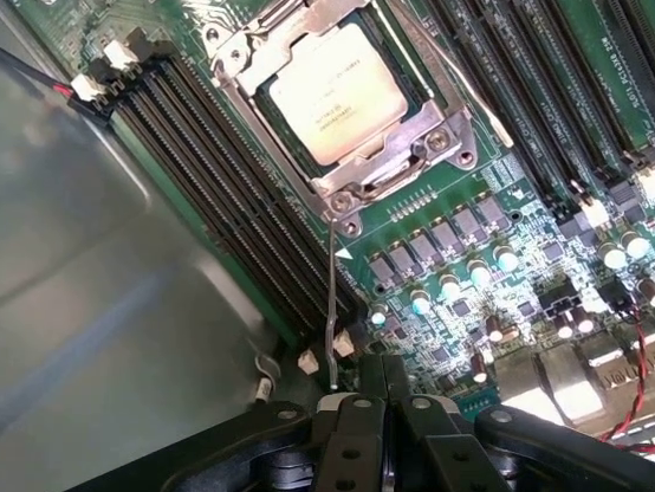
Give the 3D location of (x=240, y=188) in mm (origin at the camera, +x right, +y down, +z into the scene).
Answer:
(-37, -25, 201)

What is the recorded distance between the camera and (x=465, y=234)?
0.19m

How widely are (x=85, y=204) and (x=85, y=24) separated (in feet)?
0.25

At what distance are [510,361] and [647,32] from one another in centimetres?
14.0

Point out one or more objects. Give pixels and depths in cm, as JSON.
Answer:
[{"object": "thin lever", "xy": [332, 293], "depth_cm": 20.8}, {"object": "motherboard", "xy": [525, 194], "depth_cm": 18.3}]

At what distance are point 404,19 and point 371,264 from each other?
9.7 centimetres

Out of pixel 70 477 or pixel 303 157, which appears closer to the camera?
pixel 70 477

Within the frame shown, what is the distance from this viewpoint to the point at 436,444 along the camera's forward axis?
8.8cm

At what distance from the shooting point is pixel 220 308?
215mm

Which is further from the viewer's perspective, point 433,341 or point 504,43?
point 433,341

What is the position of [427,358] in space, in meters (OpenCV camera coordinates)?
(0.048, 0.054, 0.223)

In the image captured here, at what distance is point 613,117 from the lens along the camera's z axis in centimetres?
16.1

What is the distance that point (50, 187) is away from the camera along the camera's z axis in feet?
0.55

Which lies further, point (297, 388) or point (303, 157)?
point (297, 388)

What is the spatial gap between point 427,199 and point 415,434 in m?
0.11

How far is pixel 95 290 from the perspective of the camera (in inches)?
6.34

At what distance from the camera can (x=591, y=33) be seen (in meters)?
0.16

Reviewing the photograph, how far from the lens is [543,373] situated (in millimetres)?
196
